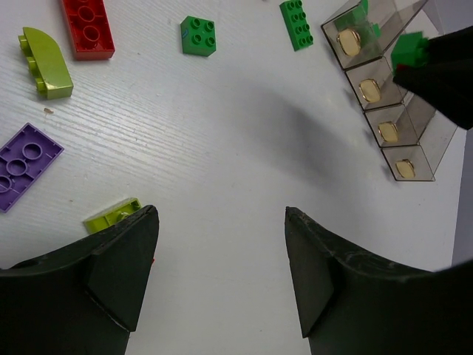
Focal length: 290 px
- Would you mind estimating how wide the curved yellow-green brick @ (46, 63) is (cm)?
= 2.7
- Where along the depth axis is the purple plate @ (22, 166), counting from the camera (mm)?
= 222
